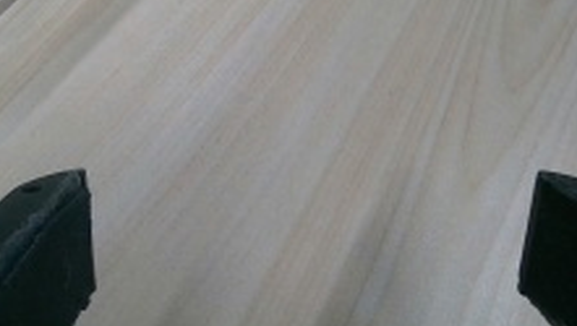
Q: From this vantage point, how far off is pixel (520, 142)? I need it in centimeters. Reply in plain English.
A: The z-distance from the camera to pixel (520, 142) is 16.8 cm.
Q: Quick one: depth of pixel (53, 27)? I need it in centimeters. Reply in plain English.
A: Relative to the camera, pixel (53, 27) sits at a depth of 16.3 cm.
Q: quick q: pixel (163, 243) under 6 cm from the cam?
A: no
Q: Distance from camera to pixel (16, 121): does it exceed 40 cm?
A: no
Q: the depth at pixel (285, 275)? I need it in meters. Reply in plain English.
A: Pixel (285, 275) sits 0.137 m from the camera.
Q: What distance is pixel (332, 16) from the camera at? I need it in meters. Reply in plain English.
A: The camera sees pixel (332, 16) at a depth of 0.181 m.
